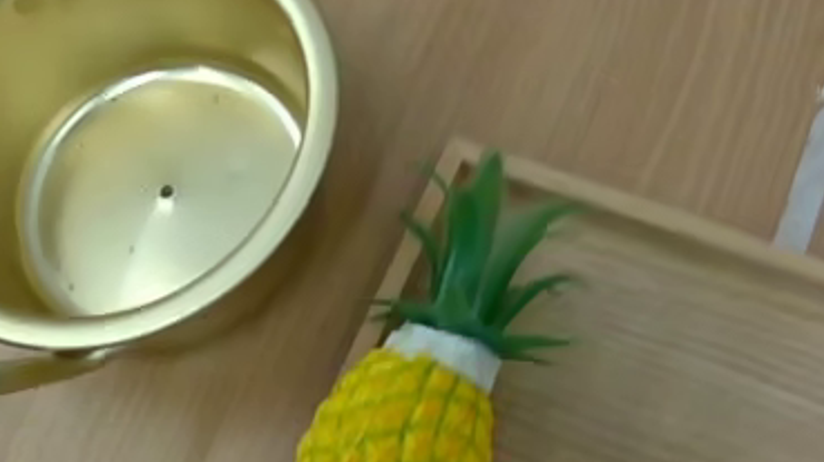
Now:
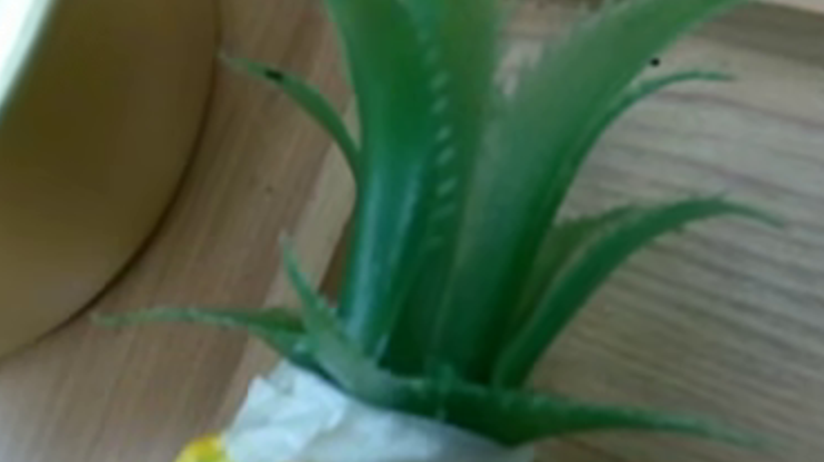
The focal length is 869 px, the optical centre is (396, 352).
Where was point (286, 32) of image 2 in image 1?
[356, 189]
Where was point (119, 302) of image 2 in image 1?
[259, 319]
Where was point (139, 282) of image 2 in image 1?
[271, 309]
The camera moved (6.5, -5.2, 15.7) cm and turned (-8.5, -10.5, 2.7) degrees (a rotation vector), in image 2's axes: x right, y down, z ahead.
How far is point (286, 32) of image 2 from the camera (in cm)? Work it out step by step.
Same point in image 1: (356, 189)
Lens distortion: small
Corrected for the turn = (356, 189) rotated by (8.5, 10.5, -2.7) degrees = (507, 47)
Disparity in x = 507 - 286 = 221 px
Pixels from centre = 507 - 396 = 111 px
Depth = (focal length * move right - pixels from centre * move ahead) / disparity = (869 * 6.5 - 111 * 15.7) / 221 = (5648.5 - 1742.7) / 221 = 3905.8 / 221 = 17.7 cm
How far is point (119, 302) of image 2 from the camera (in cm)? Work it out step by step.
Same point in image 1: (259, 319)
Lens distortion: small
Corrected for the turn = (259, 319) rotated by (8.5, 10.5, -2.7) degrees = (414, 192)
Disparity in x = 414 - 119 = 295 px
Pixels from centre = 414 - 396 = 18 px
Depth = (focal length * move right - pixels from centre * move ahead) / disparity = (869 * 6.5 - 18 * 15.7) / 295 = (5648.5 - 282.6) / 295 = 5365.9 / 295 = 18.2 cm
